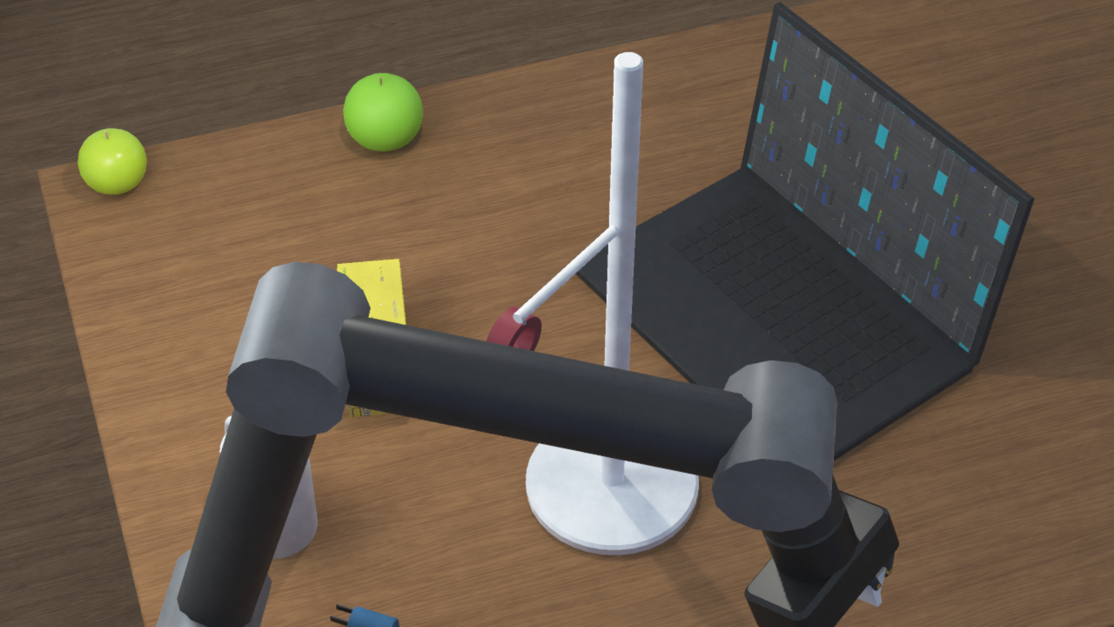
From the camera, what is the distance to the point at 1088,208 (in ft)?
7.14

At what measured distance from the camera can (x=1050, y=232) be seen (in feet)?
7.06

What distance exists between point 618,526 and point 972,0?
868 mm

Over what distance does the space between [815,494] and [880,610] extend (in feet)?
1.54

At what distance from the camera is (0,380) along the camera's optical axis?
3.13 metres

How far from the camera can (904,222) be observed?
79.45 inches

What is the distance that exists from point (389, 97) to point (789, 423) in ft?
2.92

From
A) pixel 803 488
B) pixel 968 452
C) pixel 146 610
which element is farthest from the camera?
pixel 968 452

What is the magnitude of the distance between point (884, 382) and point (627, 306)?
0.38 m

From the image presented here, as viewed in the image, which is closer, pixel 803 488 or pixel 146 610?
pixel 803 488

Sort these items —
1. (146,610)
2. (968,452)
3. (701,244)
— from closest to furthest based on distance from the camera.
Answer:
(146,610) → (968,452) → (701,244)

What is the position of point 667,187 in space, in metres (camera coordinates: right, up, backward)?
(0.117, 0.132, -2.194)

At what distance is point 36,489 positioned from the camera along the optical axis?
2.99 metres

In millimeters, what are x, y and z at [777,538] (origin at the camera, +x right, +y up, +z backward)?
(155, -158, -1467)

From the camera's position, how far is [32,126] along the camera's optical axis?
11.475 feet

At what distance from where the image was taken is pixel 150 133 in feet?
11.44

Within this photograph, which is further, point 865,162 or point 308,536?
point 865,162

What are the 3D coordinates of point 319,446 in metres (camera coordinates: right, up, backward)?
(-0.223, -0.125, -1.960)

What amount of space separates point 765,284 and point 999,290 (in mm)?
246

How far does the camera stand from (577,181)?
2.20m

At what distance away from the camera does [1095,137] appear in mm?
2249

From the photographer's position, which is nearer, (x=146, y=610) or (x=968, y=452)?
(x=146, y=610)

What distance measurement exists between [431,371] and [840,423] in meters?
0.68
